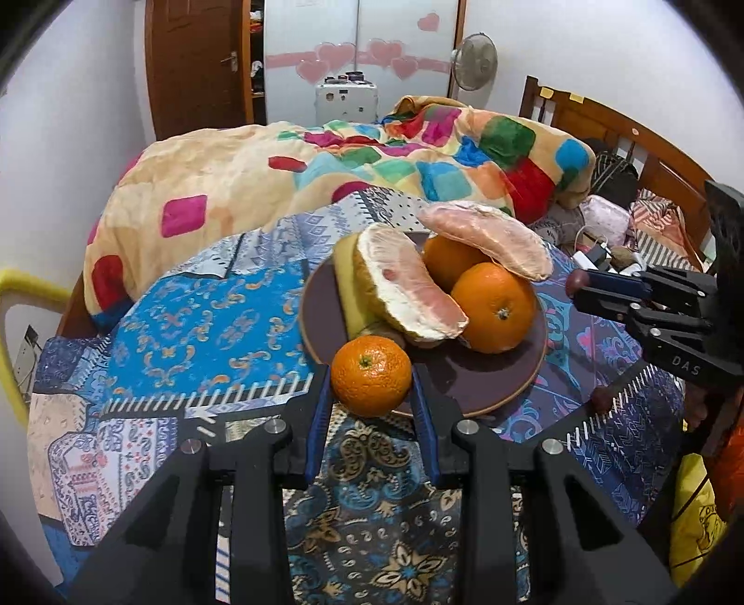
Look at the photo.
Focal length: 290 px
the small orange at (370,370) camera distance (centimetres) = 10.3
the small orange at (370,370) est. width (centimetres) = 3.1
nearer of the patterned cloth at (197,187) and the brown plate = brown plate
